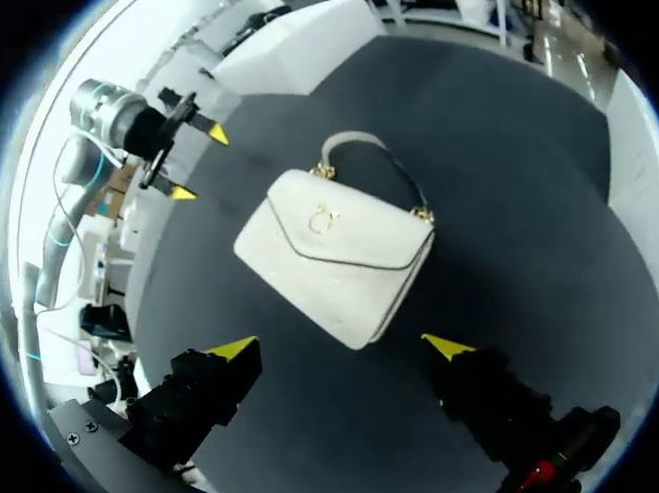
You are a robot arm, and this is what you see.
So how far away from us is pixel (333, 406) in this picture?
Around 219mm
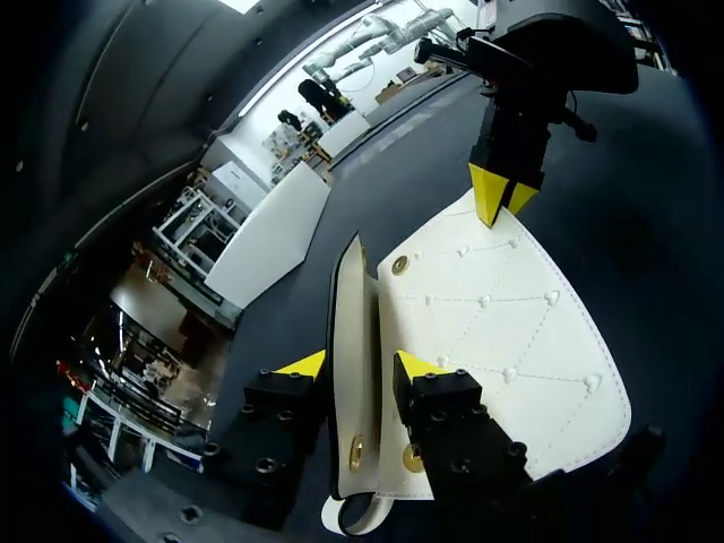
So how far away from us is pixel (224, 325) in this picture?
Around 3105mm
